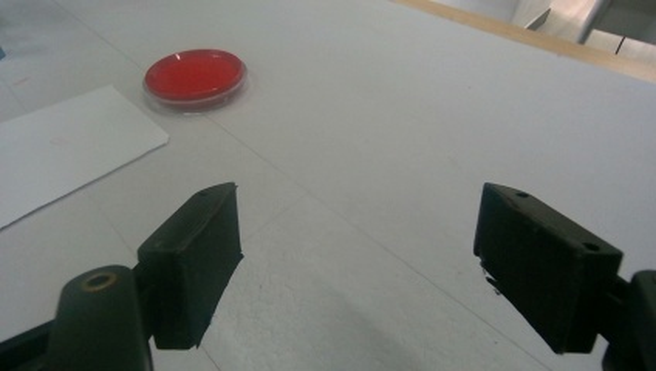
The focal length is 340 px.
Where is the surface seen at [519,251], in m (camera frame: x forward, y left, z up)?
(0.079, -0.045, -0.016)

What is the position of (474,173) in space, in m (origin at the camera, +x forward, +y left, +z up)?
(0.213, -0.093, 0.007)

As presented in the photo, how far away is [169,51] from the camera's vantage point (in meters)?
0.321

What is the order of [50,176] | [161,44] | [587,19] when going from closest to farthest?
[50,176] → [161,44] → [587,19]

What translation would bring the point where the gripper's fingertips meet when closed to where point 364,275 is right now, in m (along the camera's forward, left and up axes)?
(0.051, -0.009, -0.038)

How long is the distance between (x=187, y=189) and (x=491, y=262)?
0.170 m

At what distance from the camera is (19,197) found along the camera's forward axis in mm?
194

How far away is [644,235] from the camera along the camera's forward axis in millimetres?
182

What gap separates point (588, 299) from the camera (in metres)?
0.065

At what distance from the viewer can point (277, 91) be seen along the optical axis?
10.79 inches

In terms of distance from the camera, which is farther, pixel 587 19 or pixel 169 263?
pixel 587 19

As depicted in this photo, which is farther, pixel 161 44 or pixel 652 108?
pixel 161 44

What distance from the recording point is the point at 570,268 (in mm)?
65

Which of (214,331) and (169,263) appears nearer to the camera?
(169,263)

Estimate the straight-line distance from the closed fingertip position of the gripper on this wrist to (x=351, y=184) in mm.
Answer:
93

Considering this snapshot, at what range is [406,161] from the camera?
0.219 m

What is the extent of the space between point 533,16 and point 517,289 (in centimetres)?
207.4

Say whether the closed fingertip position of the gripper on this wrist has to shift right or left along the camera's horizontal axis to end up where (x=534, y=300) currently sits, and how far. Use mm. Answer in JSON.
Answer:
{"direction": "right", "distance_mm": 38}

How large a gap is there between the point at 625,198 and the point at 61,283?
1.021 ft

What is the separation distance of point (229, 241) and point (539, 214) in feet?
0.249

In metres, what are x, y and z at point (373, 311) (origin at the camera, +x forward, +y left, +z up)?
(0.151, -0.021, -0.057)

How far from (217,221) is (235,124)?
0.579 feet

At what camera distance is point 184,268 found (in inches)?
2.56

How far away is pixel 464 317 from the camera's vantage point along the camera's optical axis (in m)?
0.150

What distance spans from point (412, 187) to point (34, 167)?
0.236 metres

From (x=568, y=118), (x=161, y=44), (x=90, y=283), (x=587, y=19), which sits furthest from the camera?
(x=587, y=19)

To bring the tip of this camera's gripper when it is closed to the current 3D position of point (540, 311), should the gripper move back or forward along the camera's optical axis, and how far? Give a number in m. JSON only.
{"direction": "back", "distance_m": 0.039}
